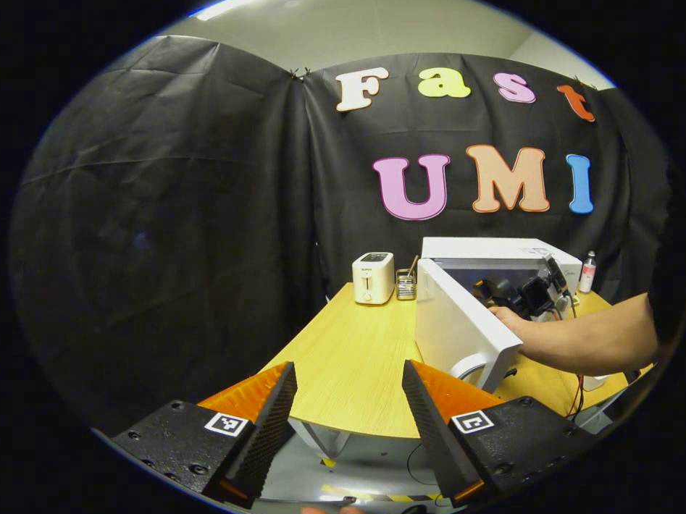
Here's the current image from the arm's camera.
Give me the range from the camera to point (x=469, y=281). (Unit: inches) 17.9 inches.
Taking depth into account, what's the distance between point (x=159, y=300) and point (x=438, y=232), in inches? 37.7 inches.
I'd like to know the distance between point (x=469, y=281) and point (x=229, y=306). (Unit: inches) 25.5 inches.
